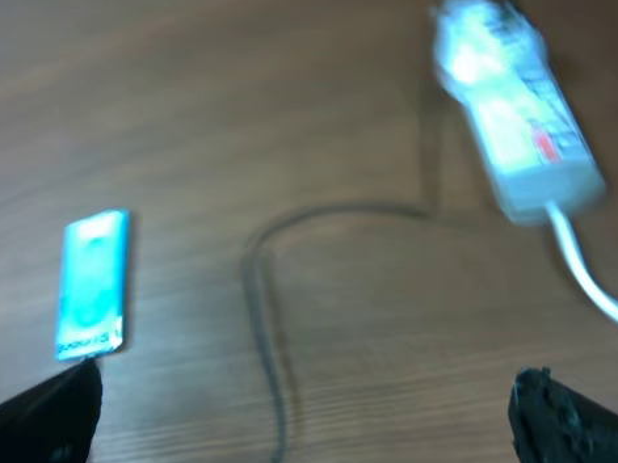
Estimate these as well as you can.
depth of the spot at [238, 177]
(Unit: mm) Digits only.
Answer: 422
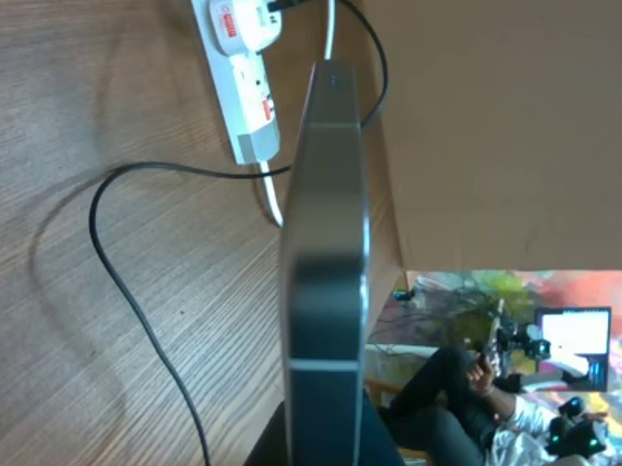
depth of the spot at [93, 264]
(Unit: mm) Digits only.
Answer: 341
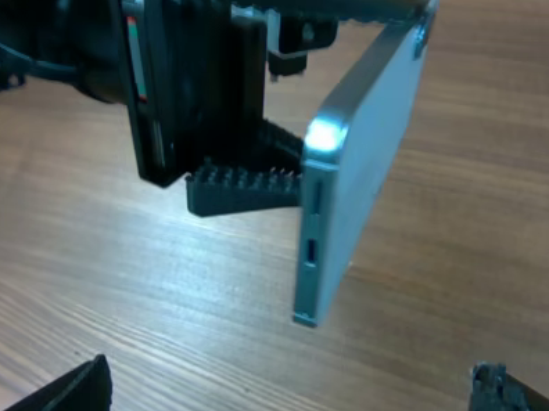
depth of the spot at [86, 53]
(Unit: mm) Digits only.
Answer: 195
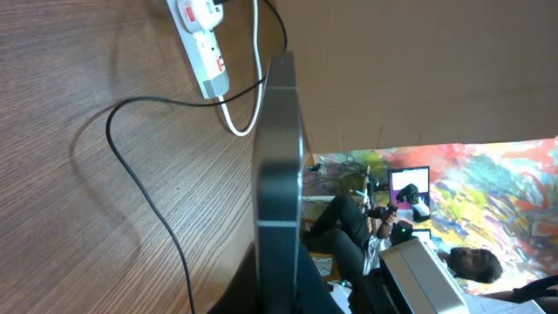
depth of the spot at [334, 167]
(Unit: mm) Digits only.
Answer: 2502
